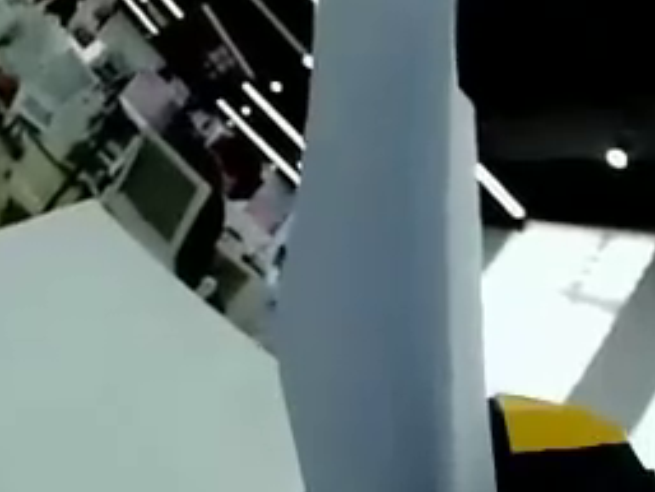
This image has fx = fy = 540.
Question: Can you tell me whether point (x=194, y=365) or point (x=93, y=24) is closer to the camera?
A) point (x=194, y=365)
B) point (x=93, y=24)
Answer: A

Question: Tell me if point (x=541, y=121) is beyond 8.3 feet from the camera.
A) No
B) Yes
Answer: B

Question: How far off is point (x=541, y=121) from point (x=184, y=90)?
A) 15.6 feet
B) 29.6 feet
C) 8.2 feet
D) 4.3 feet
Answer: C

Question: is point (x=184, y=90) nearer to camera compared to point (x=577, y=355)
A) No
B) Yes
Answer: B

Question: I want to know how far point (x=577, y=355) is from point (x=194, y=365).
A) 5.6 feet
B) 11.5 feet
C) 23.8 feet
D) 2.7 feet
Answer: B

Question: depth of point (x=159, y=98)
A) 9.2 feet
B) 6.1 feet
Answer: A

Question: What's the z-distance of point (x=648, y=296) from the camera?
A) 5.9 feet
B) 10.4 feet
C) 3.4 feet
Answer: B

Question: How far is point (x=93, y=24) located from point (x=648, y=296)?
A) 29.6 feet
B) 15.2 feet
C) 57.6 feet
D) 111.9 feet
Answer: B

